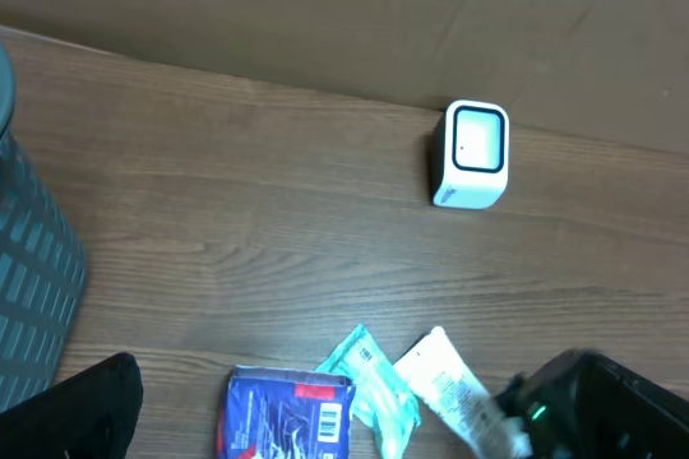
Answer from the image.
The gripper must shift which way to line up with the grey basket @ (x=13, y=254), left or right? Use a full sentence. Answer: To bring the tool in line with the grey basket, nudge it left.
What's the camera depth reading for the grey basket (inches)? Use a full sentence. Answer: The distance from the camera to the grey basket comes out to 11.2 inches.
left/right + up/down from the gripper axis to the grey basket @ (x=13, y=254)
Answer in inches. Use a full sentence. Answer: The sideways and vertical offset from the gripper's axis to the grey basket @ (x=13, y=254) is 9.3 inches left and 2.7 inches down.
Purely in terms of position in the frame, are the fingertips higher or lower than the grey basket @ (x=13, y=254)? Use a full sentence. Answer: In the frame, the fingertips appear lower than the grey basket @ (x=13, y=254).
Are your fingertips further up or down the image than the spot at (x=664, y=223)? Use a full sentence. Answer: In the image, the fingertips appear further down.
